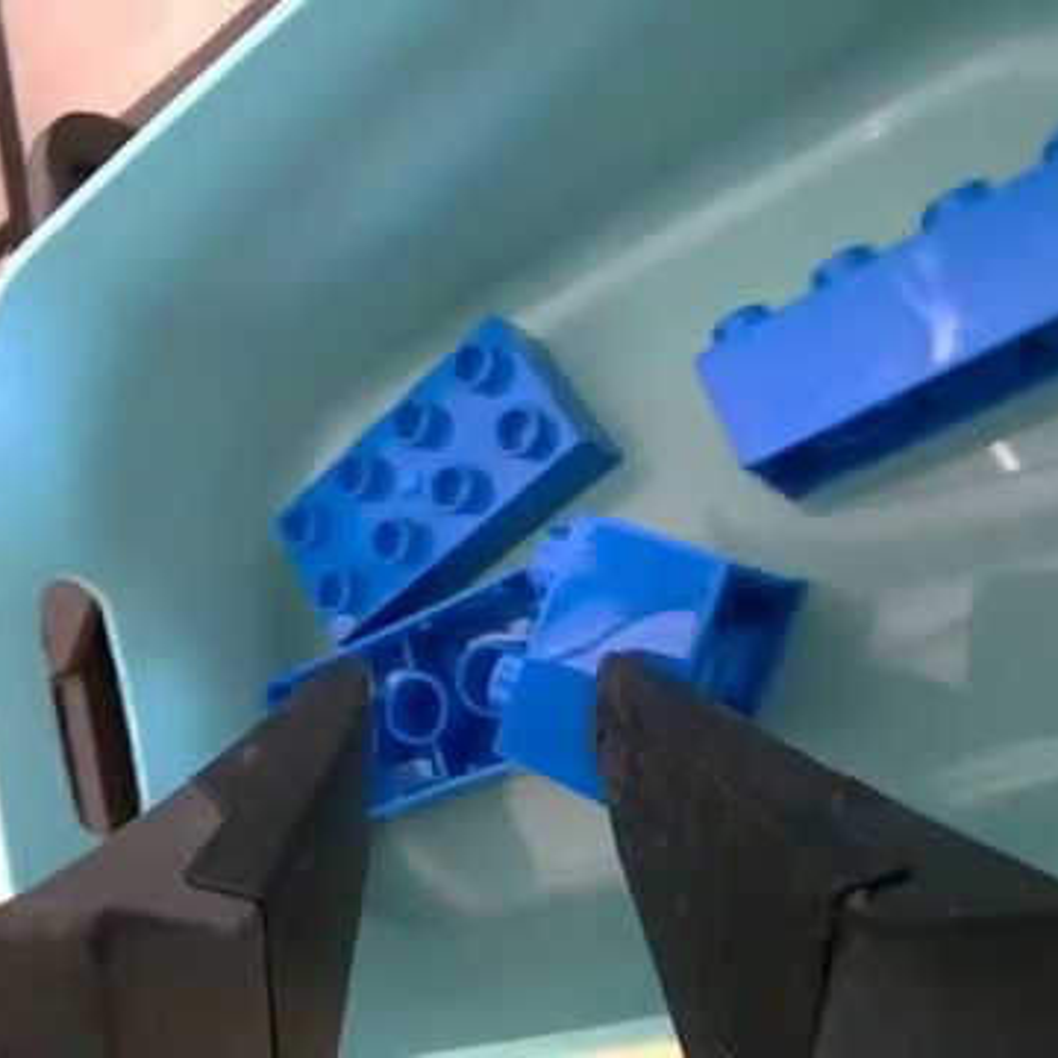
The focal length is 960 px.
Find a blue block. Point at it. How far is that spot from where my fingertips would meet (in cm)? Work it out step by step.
Where the fingertips would meet: pixel (505, 704), depth ≈ 11.0 cm
Blue block: pixel (483, 451), depth ≈ 17.2 cm
Forward = object depth - fingertip depth = 17.2 - 11.0 = 6.2 cm
Right of the fingertips ≈ 0.2 cm
Down from the fingertips ≈ -3.5 cm
Total distance = √(forward² + right² + down²) = √(6.2² + 0.2² + (-3.5)²) = 7.1 cm
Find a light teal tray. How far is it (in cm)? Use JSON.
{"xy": [595, 166], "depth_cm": 16.2}
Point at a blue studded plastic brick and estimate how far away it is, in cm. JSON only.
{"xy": [1050, 263], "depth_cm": 11.8}
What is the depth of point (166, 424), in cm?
18.1
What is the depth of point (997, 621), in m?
0.14
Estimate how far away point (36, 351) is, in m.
0.15
